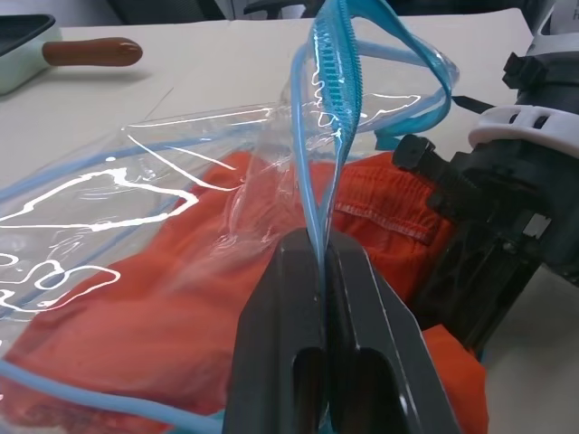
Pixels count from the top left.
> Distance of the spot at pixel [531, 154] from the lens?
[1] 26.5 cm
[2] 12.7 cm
[2]
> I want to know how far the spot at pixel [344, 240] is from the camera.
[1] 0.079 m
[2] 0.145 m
[1]
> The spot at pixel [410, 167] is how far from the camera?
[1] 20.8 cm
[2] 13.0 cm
[2]
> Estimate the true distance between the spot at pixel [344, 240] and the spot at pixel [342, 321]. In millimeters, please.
22 mm
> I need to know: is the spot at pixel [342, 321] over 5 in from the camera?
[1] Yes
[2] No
[2]
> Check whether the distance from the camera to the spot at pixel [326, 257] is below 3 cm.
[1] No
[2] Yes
[1]
